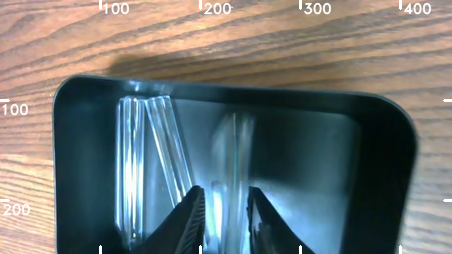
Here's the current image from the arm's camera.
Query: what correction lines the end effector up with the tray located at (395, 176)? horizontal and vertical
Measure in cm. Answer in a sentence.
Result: To line the gripper up with the tray located at (395, 176), it should move 8.0 centimetres to the right and 0.3 centimetres up.
